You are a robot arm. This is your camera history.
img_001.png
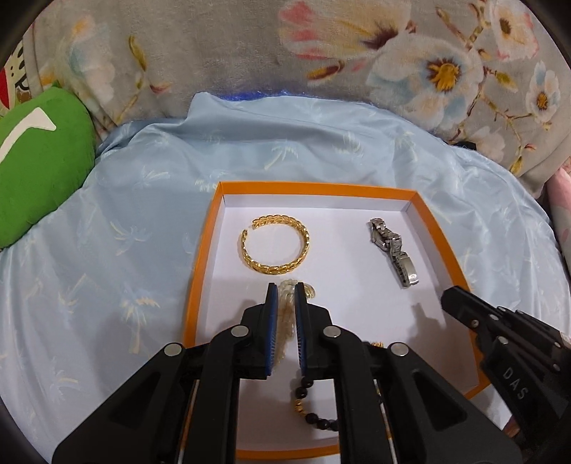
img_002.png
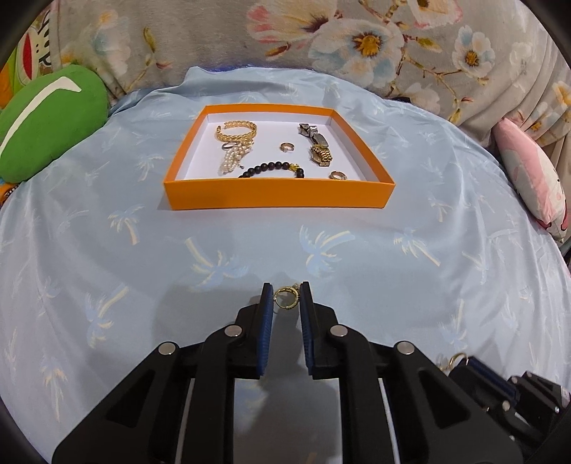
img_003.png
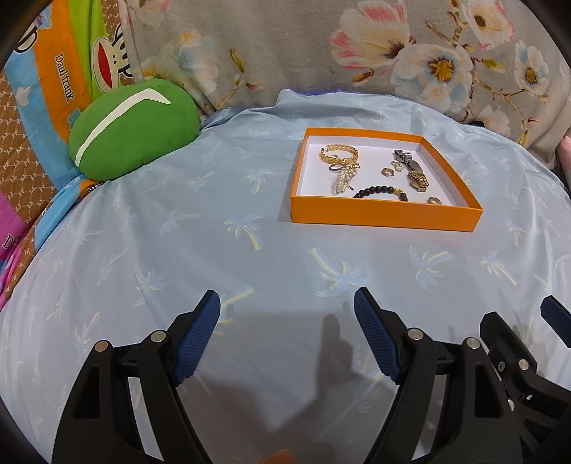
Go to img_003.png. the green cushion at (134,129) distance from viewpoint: 36.3 cm
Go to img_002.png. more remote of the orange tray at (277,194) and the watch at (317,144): the watch
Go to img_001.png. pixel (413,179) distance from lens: 23.7 cm
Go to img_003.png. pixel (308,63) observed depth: 38.7 cm
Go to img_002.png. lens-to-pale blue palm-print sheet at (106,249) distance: 13.9 cm
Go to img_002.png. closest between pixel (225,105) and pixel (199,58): pixel (225,105)
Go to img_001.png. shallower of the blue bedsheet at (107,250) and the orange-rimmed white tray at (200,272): the orange-rimmed white tray
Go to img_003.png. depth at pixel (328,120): 39.5 cm
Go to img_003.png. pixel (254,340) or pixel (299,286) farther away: pixel (299,286)
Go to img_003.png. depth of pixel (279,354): 12.3 cm
